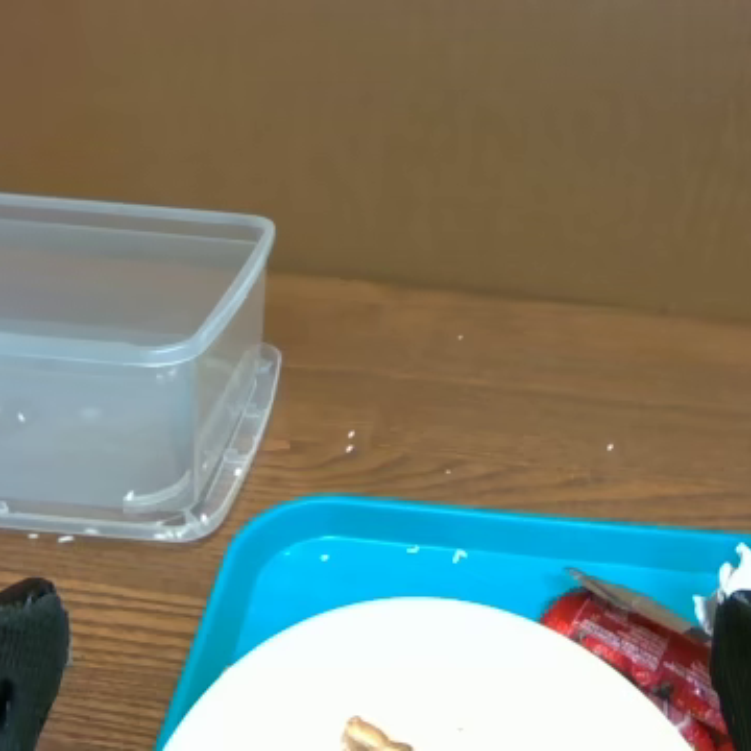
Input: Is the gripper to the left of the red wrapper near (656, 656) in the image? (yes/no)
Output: Yes
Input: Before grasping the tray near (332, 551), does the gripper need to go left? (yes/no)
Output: Yes
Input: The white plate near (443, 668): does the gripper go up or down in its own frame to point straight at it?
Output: Down
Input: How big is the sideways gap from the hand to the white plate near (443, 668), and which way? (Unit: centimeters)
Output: 2.0 cm to the right
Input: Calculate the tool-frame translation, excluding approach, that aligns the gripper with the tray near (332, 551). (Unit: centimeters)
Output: 2.8 cm to the left, 14.8 cm down
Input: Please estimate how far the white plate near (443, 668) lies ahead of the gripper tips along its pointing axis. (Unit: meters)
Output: 0.114 m
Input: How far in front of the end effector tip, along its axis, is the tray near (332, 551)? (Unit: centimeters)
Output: 18.7 cm
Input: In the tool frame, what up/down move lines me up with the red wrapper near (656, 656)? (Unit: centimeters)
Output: 14.9 cm down
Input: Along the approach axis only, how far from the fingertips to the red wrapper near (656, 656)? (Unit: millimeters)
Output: 125 mm
